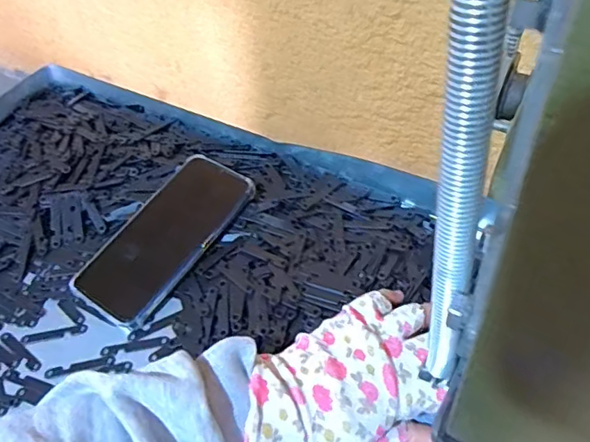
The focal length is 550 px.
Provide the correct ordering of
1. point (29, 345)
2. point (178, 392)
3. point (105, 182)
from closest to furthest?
point (178, 392) → point (29, 345) → point (105, 182)

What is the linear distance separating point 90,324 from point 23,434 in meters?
0.172

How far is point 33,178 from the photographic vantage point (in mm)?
552

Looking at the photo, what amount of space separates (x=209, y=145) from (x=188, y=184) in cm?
6.9

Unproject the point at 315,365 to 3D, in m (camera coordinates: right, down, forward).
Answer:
(0.013, 0.091, 0.345)

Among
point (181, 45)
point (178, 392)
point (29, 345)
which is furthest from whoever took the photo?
point (181, 45)

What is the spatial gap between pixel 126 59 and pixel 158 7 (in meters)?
0.287

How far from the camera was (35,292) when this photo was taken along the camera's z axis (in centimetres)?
47.9

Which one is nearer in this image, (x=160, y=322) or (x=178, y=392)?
(x=178, y=392)

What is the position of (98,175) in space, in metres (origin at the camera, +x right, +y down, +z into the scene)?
(-0.192, -0.044, 0.544)

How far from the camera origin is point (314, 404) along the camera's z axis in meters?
0.332

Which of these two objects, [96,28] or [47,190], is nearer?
[47,190]

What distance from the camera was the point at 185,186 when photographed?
0.502 metres

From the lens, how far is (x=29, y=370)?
1.409 ft

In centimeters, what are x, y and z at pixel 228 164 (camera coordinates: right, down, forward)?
(-6.4, -5.5, 53.3)

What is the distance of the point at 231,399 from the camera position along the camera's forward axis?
1.051ft

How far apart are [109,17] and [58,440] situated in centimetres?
163.6

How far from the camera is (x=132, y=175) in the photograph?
1.780 feet

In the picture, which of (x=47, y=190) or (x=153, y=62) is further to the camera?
(x=153, y=62)

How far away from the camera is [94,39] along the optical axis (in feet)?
5.917

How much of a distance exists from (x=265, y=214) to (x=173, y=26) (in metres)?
1.275

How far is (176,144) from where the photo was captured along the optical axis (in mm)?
560

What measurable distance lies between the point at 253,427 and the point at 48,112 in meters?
0.455
